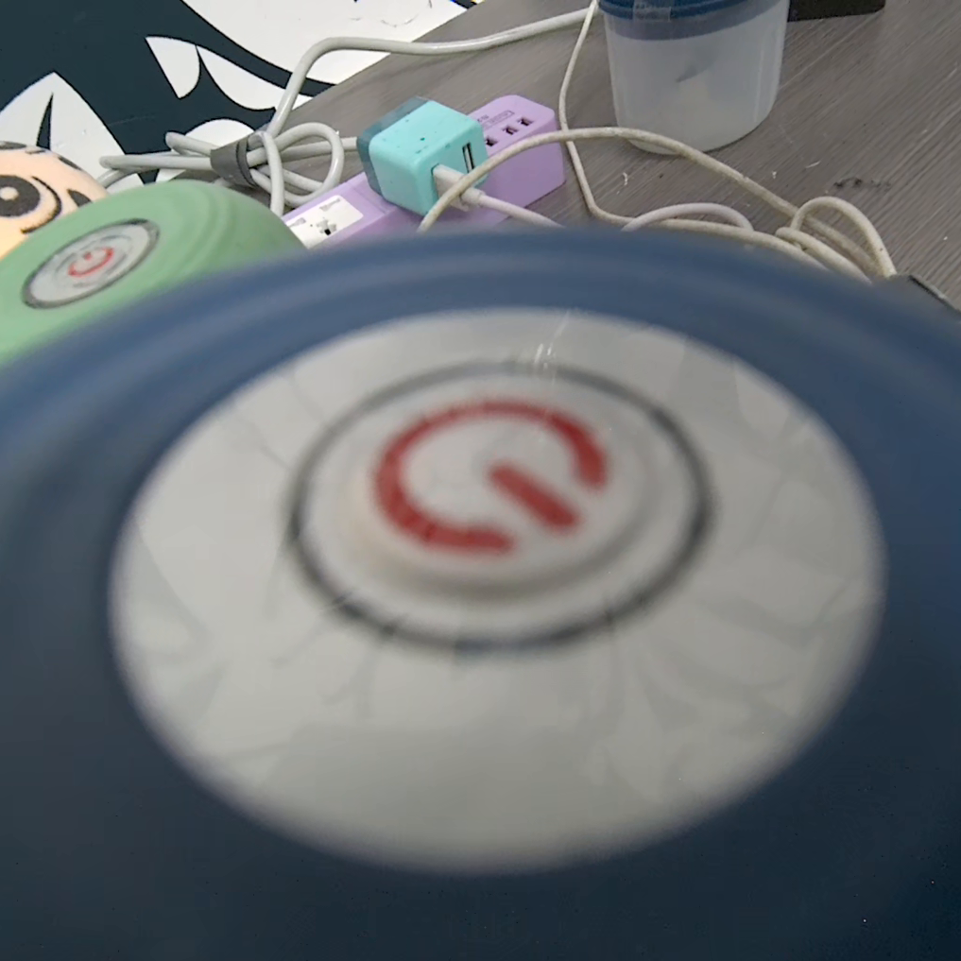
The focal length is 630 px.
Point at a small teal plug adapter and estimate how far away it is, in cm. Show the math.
Location: (424, 135)
Edge pixels: (374, 189), (460, 112)
Size in pixels = sqrt((460 - 374)**2 + (189 - 112)**2) = 115 px
Physical size ~ 4.9 cm
Depth = focal length * physical size / size in pixels = 630 * 4.9 / 115 = 26.8 cm
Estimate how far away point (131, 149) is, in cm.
46.8
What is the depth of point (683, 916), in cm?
8.1
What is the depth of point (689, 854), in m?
0.073
